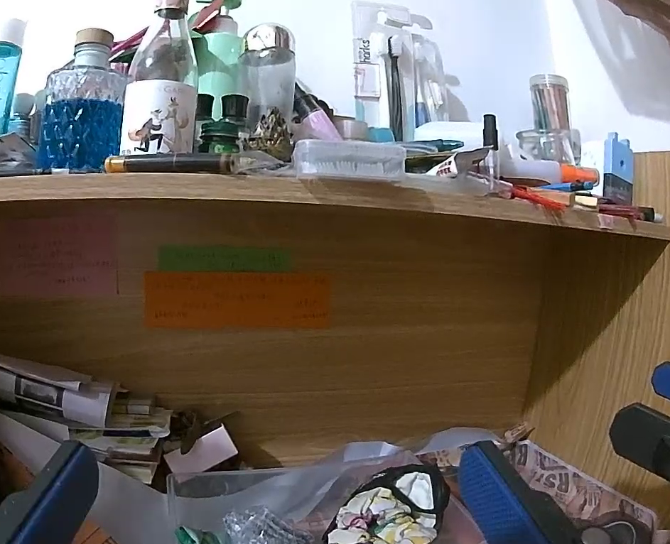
What distance is point [32, 39] from the camera at? A rough figure will do.
roughly 37 cm
Now find how far point [175, 489] is from the white floral scrunchie located at [386, 523]. A rough figure will do.
roughly 20 cm
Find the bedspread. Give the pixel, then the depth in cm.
bedspread not found
I'd like the distance from the camera to point [531, 180]. A rough figure will do.
roughly 35 cm
